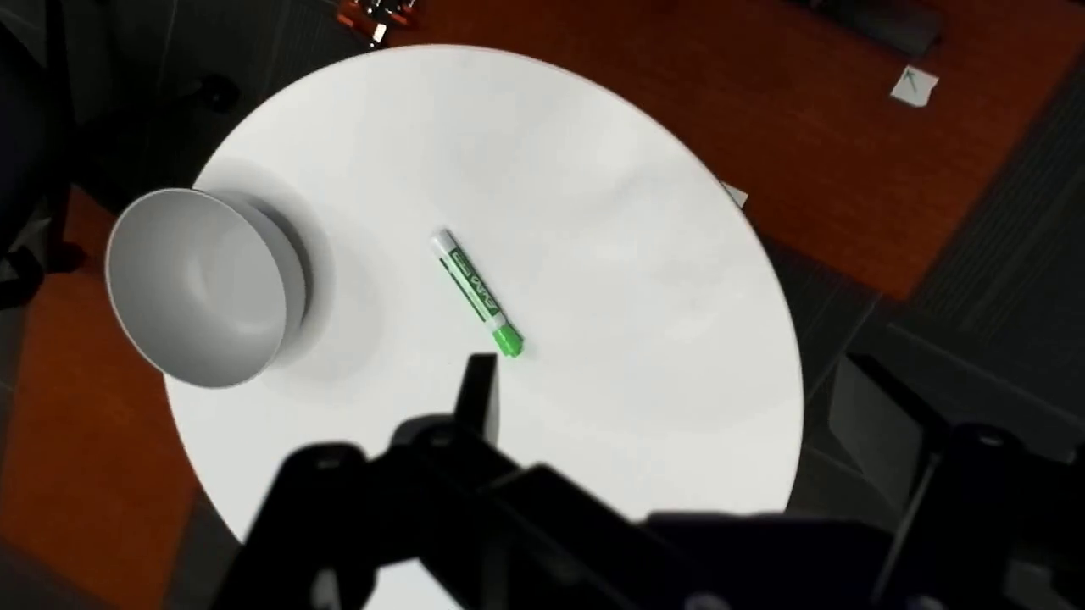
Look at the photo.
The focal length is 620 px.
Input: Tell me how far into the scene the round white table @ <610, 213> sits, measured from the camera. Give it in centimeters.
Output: 48.1 centimeters
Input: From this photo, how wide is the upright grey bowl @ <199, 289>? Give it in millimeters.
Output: 183 millimeters
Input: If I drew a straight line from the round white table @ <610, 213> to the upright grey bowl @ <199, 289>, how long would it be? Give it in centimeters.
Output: 40.0 centimeters
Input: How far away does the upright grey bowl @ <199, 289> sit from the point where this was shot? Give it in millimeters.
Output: 593 millimeters
